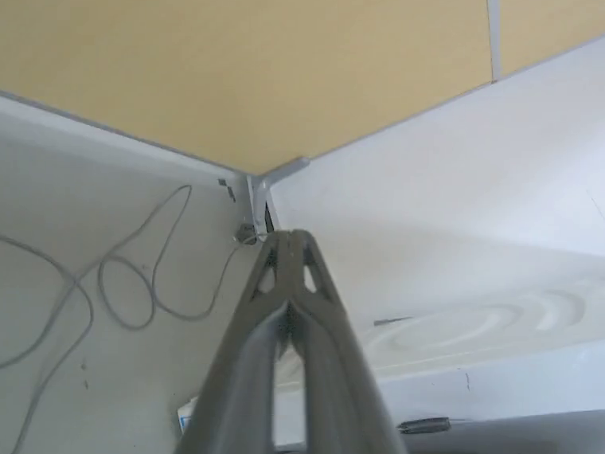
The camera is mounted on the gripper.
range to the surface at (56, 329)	60.9 centimeters
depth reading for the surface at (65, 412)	57.5 centimeters
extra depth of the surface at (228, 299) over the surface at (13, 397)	45.3 centimeters
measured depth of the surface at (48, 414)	55.4 centimeters
